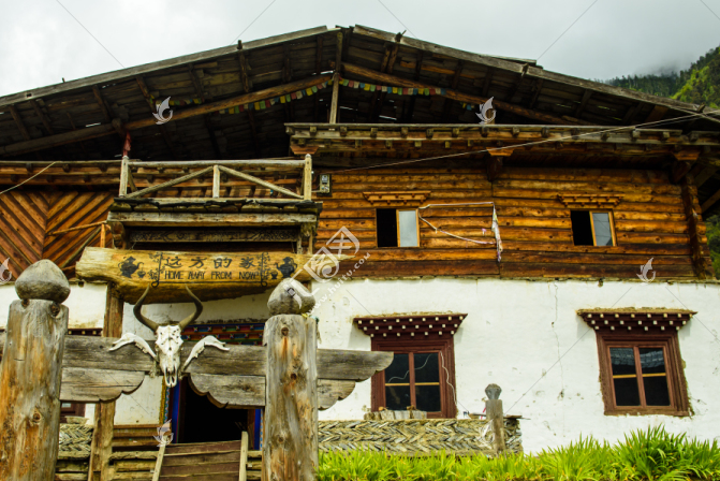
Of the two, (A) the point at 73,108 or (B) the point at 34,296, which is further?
(A) the point at 73,108

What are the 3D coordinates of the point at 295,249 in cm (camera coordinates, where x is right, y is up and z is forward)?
(-114, -16, 1133)

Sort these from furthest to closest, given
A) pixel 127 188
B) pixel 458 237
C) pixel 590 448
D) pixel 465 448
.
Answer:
pixel 458 237 > pixel 127 188 > pixel 465 448 > pixel 590 448

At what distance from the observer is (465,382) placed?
497 inches

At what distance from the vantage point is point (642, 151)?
15.1 metres

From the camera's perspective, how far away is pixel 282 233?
11281 mm

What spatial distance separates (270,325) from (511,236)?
9848 mm

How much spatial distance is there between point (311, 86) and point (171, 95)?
3.39 metres

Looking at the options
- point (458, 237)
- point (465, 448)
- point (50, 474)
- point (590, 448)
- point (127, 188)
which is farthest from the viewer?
point (458, 237)

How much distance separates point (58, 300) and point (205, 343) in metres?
1.48

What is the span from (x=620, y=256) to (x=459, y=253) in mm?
3634

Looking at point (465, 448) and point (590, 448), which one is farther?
point (465, 448)

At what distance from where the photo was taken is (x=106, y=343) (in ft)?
18.9

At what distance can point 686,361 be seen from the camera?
13204mm

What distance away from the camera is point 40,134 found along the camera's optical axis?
598 inches

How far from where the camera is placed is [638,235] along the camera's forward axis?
49.3 feet

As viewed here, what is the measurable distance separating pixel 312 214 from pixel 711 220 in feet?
108

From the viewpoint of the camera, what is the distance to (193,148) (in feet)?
55.8

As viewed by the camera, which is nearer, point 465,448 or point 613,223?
point 465,448

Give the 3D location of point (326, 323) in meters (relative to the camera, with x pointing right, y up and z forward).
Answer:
(-0.67, -1.67, 12.86)

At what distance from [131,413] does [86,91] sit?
7399 millimetres

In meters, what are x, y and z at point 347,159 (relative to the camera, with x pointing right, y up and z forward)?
(-0.31, 1.87, 15.07)

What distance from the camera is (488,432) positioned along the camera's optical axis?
32.3 ft
